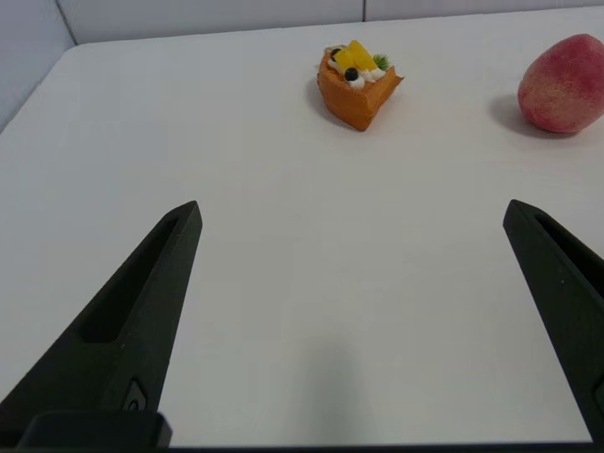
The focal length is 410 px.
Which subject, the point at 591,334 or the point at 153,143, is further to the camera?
the point at 153,143

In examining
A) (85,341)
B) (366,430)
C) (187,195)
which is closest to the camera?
(85,341)

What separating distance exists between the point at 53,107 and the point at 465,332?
456 mm

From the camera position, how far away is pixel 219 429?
201mm

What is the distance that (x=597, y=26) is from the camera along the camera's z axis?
515mm

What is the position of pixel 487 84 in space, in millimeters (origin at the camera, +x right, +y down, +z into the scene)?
(198, -152, 422)

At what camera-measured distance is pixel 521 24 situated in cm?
53.3

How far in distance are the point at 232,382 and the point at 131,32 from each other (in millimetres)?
531

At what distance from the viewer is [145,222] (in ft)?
1.015

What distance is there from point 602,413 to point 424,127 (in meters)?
0.330

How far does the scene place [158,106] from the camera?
1.419 ft

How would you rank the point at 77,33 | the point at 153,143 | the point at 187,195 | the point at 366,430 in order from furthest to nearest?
the point at 77,33
the point at 153,143
the point at 187,195
the point at 366,430

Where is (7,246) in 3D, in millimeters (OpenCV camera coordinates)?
(-210, 14, 302)

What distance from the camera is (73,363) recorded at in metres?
0.071

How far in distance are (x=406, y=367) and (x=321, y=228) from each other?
11.6 cm

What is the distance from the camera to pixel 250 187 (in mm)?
330

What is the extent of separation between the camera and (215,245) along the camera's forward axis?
288mm

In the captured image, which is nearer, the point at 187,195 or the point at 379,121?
the point at 187,195

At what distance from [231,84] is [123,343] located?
42.3cm

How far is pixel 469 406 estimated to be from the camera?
19.7cm

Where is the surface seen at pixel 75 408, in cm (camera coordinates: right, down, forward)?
(-3.5, 2.8, 6.4)

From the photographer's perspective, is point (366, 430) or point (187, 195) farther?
point (187, 195)

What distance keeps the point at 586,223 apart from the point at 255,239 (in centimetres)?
23.7
